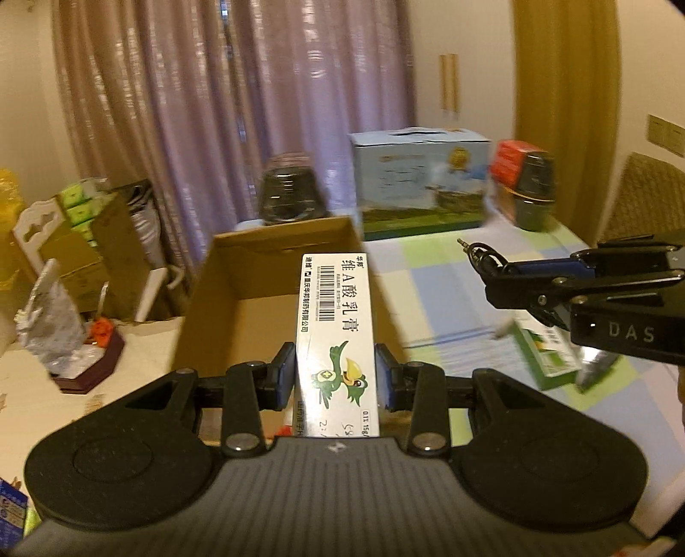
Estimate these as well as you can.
Would you say the long white medicine box lies more than 6.1 centimeters from where the camera is? Return a boolean. -> true
Range to the dark jar at (291, 193)? A rough figure will do. Reply in plain English. -> Its depth is about 53 centimeters.
Estimate the camera's range to pixel (403, 280). A rough figure will do. Reply in plain English. -> 53 centimeters, roughly.
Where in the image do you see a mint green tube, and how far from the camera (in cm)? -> I'd need a view that shows the mint green tube, and this one doesn't.
